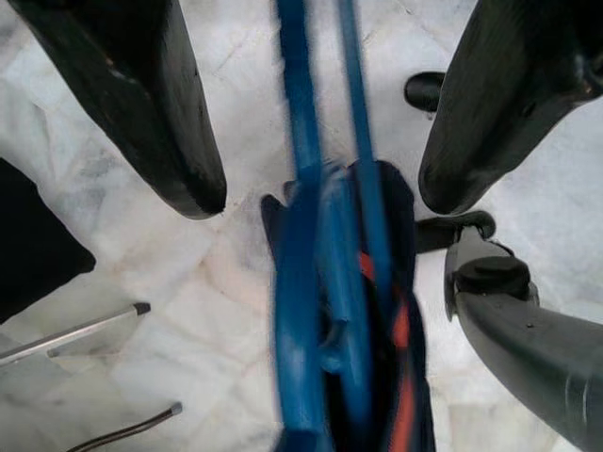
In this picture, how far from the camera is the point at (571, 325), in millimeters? around 297 mm
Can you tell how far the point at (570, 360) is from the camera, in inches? around 10.4 in
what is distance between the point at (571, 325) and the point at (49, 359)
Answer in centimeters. around 115.9 cm
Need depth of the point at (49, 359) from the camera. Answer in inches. around 39.0 in
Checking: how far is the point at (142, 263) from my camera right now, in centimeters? around 88.4 cm
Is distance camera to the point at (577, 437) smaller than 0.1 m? no
